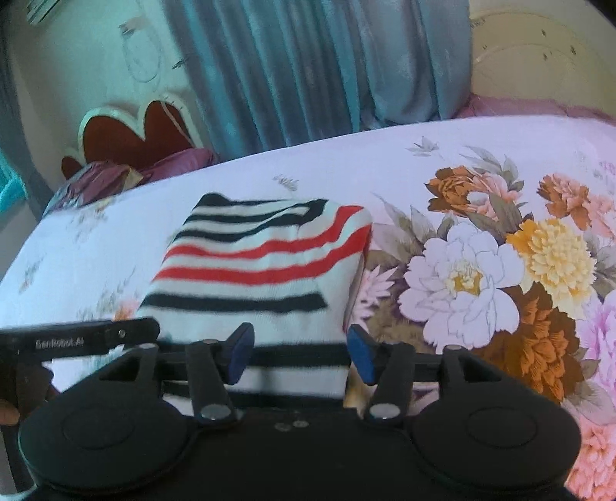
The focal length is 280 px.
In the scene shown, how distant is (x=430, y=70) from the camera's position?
102.5 cm

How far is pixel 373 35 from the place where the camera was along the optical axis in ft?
3.169

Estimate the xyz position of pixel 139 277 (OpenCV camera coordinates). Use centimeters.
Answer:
(-22.6, 2.2, 35.6)

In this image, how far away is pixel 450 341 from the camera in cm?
19.6

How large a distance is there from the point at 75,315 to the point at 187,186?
0.331 m

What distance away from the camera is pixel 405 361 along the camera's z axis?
0.082 meters

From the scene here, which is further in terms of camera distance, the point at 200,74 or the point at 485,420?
the point at 200,74

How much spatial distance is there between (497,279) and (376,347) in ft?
0.637

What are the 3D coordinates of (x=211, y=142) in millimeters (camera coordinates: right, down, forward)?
(-541, -719, 1568)

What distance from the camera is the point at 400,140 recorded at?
436 millimetres

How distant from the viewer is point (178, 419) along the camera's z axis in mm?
51

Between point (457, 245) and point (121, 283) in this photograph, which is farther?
point (121, 283)

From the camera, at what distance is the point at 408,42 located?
0.950 m

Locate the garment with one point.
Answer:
[253,265]

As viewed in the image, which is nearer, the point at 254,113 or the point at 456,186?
the point at 456,186

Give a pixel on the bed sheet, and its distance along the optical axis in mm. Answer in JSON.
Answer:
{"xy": [481, 153], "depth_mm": 355}

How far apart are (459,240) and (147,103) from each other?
187.6 centimetres

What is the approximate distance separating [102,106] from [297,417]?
2.207 m

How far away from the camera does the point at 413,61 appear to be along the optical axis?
3.304ft
